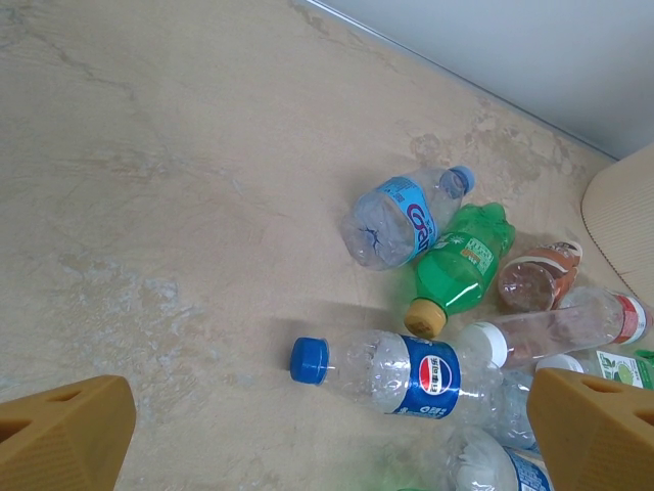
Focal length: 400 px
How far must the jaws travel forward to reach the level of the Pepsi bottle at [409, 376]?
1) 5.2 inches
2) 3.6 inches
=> 1
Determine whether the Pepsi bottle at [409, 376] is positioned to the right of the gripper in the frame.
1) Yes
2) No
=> 1
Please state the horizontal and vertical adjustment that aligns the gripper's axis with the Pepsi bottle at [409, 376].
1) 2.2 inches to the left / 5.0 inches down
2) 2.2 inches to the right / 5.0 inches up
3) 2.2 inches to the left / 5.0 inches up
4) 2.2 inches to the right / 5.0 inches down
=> 4
